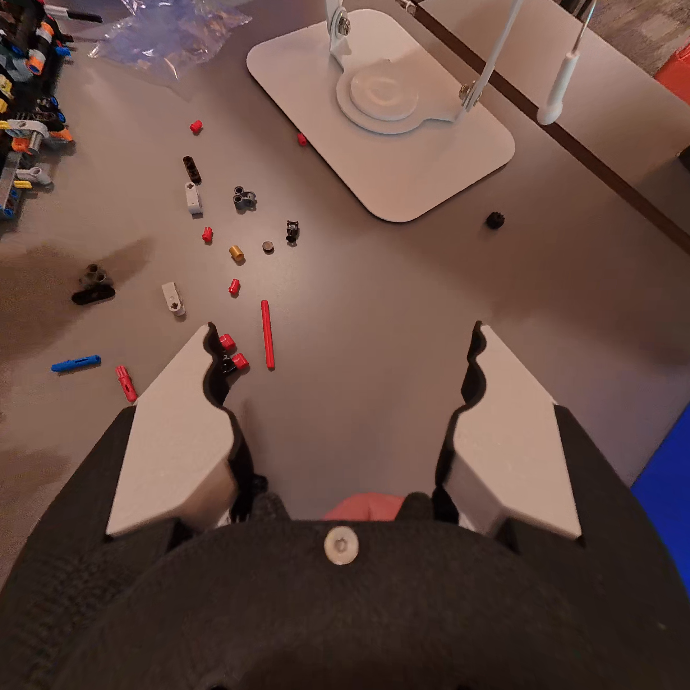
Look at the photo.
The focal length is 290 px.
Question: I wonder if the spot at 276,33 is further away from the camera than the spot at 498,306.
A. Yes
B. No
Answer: A. Yes

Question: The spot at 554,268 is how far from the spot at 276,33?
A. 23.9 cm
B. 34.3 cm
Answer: B. 34.3 cm

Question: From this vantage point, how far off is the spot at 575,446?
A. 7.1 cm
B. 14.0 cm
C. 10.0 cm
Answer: A. 7.1 cm

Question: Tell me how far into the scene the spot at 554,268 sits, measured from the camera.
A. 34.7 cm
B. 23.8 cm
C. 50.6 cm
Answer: B. 23.8 cm

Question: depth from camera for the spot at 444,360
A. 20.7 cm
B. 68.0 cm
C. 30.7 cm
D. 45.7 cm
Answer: A. 20.7 cm

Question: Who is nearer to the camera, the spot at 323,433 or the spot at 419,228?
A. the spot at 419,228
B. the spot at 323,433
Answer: B. the spot at 323,433

